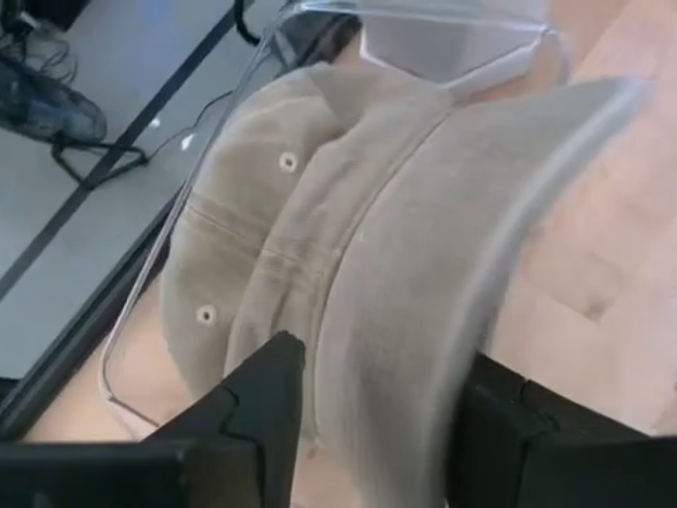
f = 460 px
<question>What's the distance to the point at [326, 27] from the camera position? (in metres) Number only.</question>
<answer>0.365</answer>
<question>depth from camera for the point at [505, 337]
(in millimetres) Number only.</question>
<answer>271</answer>
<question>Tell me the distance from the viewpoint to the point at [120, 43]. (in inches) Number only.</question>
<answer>69.3</answer>
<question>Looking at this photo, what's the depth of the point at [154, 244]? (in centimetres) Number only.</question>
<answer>32.8</answer>
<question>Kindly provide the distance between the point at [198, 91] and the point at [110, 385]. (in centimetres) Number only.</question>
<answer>142.7</answer>
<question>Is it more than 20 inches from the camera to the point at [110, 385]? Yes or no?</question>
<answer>no</answer>
